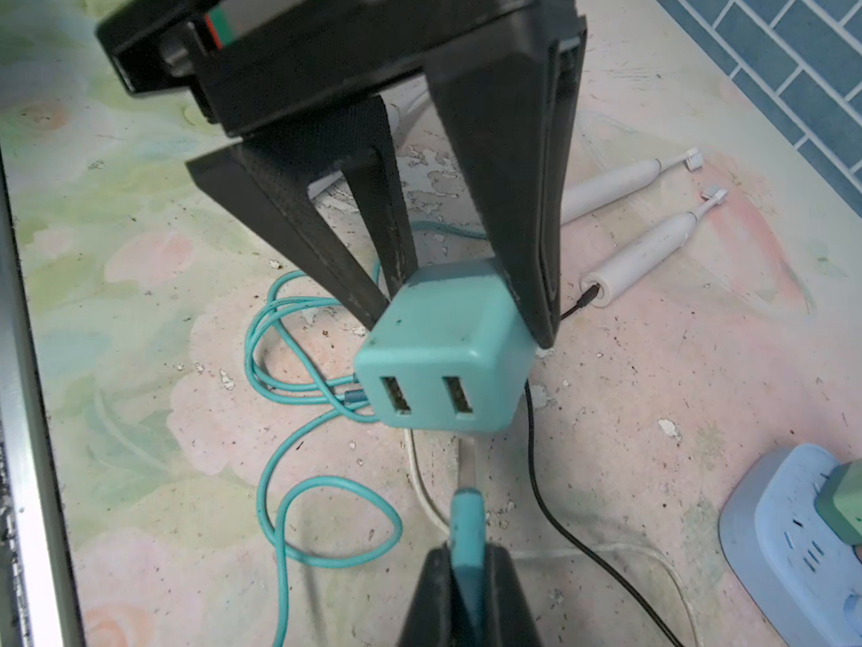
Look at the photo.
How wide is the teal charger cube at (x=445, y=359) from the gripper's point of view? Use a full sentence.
The real-world width of the teal charger cube at (x=445, y=359) is close to 2 inches.
